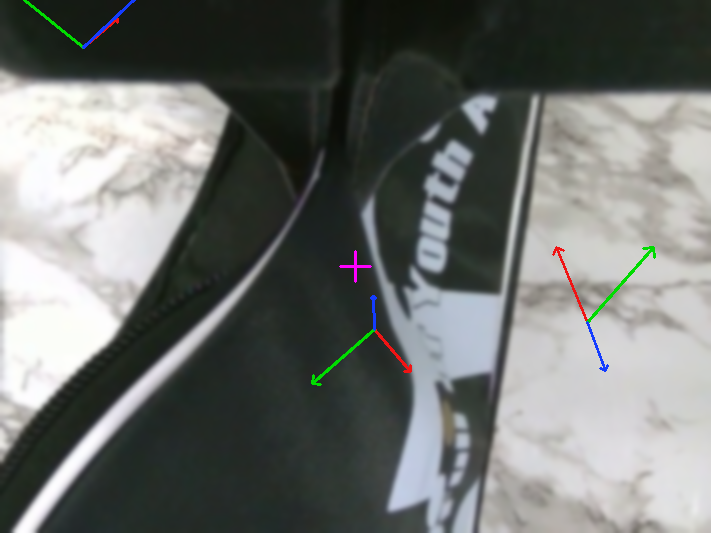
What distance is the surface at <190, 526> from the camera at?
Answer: 0.111m.
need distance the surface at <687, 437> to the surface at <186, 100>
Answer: 0.313m.
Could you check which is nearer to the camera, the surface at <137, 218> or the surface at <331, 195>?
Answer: The surface at <331, 195>.
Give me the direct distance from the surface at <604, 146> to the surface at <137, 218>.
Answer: 0.253m.
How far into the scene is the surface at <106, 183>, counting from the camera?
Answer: 0.314m.
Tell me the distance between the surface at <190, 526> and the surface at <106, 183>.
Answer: 0.247m.
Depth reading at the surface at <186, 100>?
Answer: 0.324m.
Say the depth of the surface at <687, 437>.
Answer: 0.311m.
